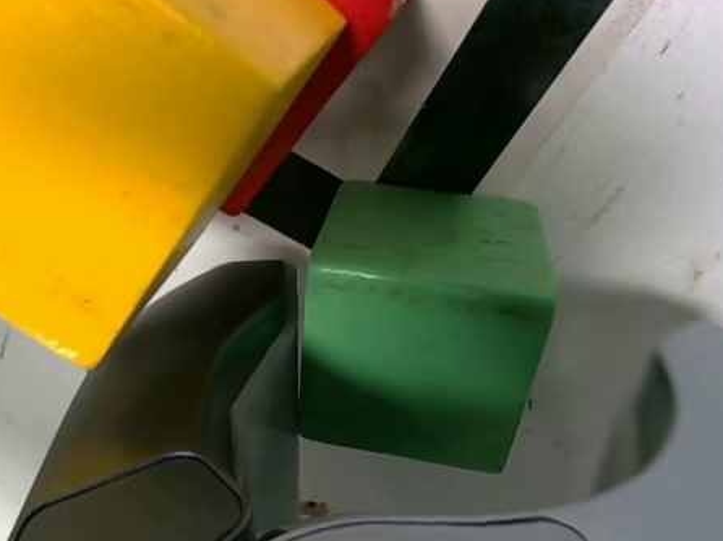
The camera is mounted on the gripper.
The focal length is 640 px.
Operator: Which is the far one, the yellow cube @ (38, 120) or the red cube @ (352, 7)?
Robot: the red cube
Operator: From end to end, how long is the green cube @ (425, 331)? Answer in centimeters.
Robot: 5.1 centimeters
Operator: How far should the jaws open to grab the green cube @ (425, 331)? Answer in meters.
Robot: 0.036 meters
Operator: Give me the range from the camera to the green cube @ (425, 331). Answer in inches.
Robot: 3.8 inches
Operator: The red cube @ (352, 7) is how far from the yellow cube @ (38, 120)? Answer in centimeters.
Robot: 4.5 centimeters
